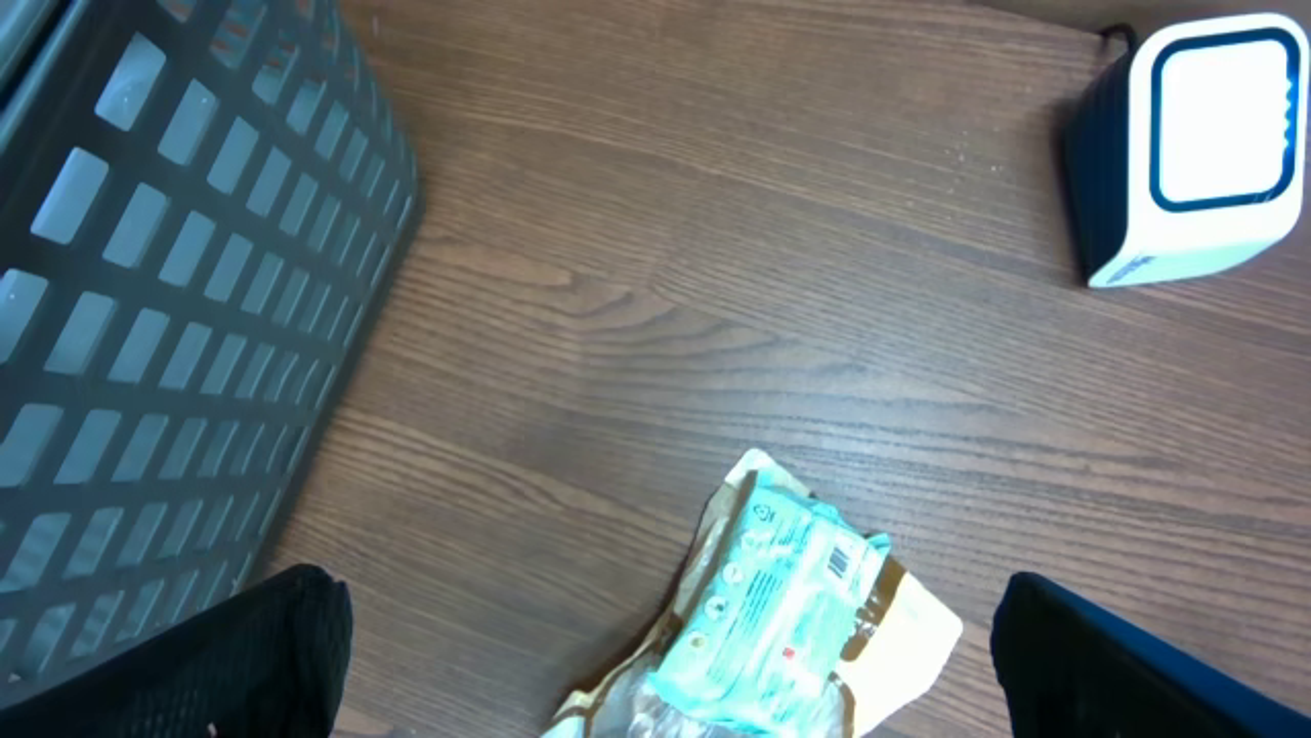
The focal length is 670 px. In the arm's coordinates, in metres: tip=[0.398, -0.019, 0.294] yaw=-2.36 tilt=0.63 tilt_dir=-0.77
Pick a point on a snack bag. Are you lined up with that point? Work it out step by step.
Snack bag: at (804, 636)
Where the gripper would land if it went straight down: (664, 518)
Offset right in the picture ≈ 0.071 m
Offset up in the picture ≈ -0.056 m
Picture right, in the arm's axes = (cos(yaw), sin(yaw)) = (cos(-2.36), sin(-2.36)) = (-0.710, -0.704)
Picture up, in the arm's axes = (-sin(yaw), cos(yaw)) = (0.704, -0.710)
Move = offset right × picture right + offset up × picture up = 0.071 × (-0.710, -0.704) + (-0.056) × (0.704, -0.710) = (-0.090, -0.010) m
Target = tip + move = (0.398, -0.019) + (-0.090, -0.010) = (0.308, -0.029) m
Length of the move = √((-0.090)² + (-0.010)²) = 0.091 m
Lined up (within 0.02 m)? 0.091 ≥ 0.02, so no
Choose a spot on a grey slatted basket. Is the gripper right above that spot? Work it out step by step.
Grey slatted basket: at (212, 201)
Where the gripper would land if it went straight down: (664, 518)
Offset right in the picture ≈ -0.158 m
Offset up in the picture ≈ 0.115 m
Picture right, in the arm's axes = (cos(yaw), sin(yaw)) = (cos(-2.36), sin(-2.36)) = (-0.710, -0.704)
Picture up, in the arm's axes = (-sin(yaw), cos(yaw)) = (0.704, -0.710)
Move = offset right × picture right + offset up × picture up = -0.158 × (-0.710, -0.704) + 0.115 × (0.704, -0.710) = (0.193, 0.030) m
Target = tip + move = (0.398, -0.019) + (0.193, 0.030) = (0.591, 0.011) m
Length of the move = √(0.193² + 0.030²) = 0.195 m
Lined up (within 0.02 m)? 0.195 ≥ 0.02, so no
